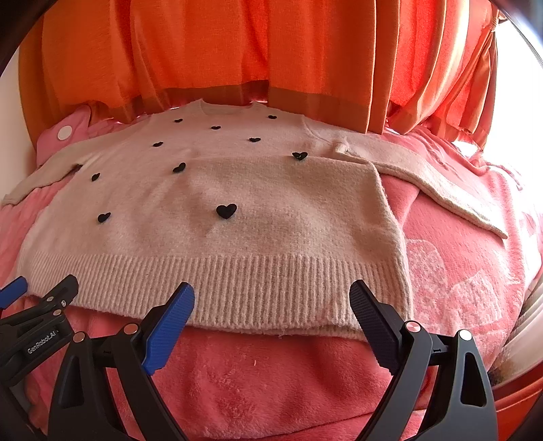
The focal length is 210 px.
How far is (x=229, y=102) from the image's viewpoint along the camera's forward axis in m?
0.456

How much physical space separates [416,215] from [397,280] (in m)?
0.158

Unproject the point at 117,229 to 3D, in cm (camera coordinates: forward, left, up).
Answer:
(18.0, 16.1, -0.2)

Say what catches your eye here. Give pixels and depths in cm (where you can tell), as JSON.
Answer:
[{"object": "hem", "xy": [272, 285], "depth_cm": 15.6}, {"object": "blanket", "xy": [458, 278]}]

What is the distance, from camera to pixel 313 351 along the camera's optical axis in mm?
137

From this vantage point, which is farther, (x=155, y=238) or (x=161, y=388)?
(x=155, y=238)

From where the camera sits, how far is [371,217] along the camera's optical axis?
0.200 m

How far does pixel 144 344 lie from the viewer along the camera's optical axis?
61 mm

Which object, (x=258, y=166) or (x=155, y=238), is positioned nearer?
(x=155, y=238)

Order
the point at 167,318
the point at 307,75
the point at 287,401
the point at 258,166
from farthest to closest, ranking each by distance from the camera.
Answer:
the point at 307,75, the point at 258,166, the point at 287,401, the point at 167,318

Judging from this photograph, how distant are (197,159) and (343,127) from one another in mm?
315

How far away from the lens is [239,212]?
201 mm

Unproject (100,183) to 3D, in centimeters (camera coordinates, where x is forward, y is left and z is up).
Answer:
(22.9, 24.9, 6.5)

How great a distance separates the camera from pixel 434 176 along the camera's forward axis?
30.5 cm

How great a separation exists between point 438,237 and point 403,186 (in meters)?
0.093

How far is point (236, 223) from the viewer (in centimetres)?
19.3

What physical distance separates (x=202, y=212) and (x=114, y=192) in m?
0.140

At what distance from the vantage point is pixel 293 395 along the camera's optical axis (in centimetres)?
11.3
